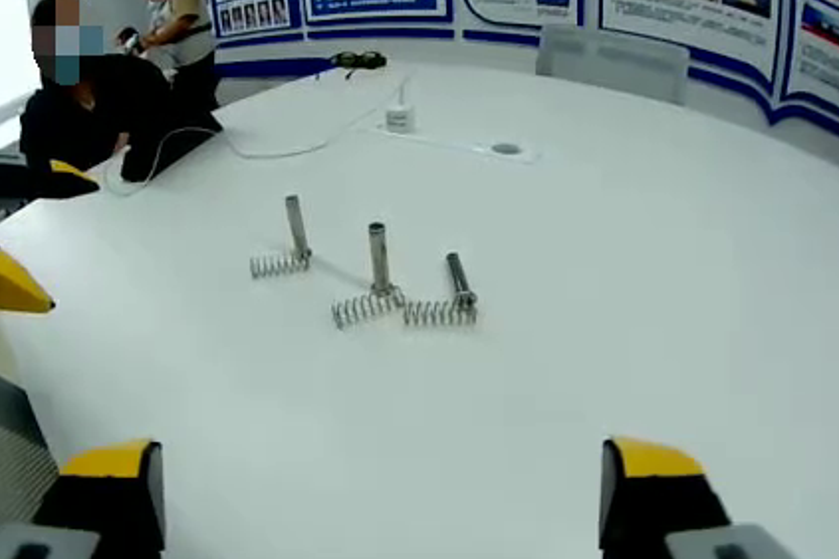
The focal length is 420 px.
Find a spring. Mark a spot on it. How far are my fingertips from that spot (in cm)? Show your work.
Where the fingertips would meet: pixel (396, 440), depth ≈ 12.5 cm
Spring: pixel (358, 310), depth ≈ 30.7 cm
Ahead = object depth - fingertip depth = 30.7 - 12.5 = 18.2 cm
Right of the fingertips ≈ -2.3 cm
Down from the fingertips ≈ -1.7 cm
Straight-line distance = √(ahead² + right² + down²) = √(18.2² + (-2.3)² + (-1.7)²) = 18.4 cm
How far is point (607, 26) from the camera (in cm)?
165.5
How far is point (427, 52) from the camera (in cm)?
237.5
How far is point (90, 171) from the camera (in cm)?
66.9
